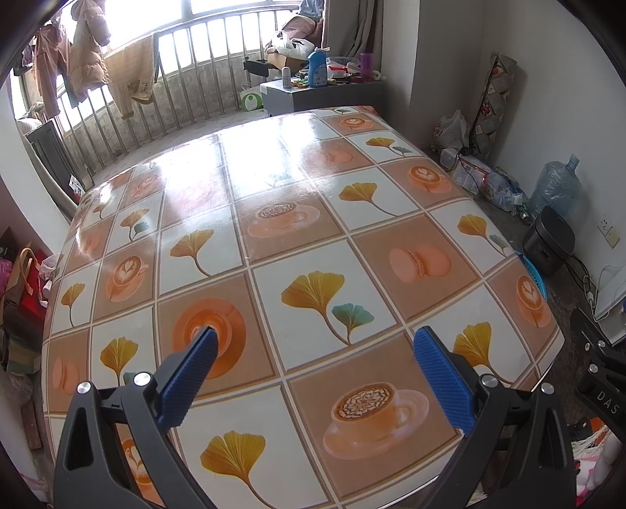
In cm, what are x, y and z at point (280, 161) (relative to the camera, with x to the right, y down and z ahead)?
(-4.6, -14.2, 31.3)

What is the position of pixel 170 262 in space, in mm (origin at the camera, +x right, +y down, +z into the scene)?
(-146, -1, 216)

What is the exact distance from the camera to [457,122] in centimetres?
102.8

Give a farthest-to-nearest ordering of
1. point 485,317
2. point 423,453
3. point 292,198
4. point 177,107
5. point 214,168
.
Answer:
point 177,107
point 214,168
point 292,198
point 485,317
point 423,453

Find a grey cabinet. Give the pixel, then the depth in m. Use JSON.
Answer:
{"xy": [324, 93], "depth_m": 0.870}

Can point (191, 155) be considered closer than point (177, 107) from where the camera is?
Yes

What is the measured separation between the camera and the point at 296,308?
0.602 ft

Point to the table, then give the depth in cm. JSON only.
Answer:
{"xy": [313, 250], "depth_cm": 21.7}

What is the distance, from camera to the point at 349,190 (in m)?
0.27

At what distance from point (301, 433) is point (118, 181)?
523mm

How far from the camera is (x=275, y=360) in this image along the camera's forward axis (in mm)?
159

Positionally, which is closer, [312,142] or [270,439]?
[270,439]

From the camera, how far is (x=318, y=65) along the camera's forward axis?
765 millimetres

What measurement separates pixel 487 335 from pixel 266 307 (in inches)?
7.34

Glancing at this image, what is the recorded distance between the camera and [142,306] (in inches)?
7.29

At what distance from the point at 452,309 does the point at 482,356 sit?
49 millimetres

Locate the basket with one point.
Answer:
(533, 274)

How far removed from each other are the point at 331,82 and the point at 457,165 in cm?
75.6

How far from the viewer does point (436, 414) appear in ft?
0.41

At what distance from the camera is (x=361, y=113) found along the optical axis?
424 mm
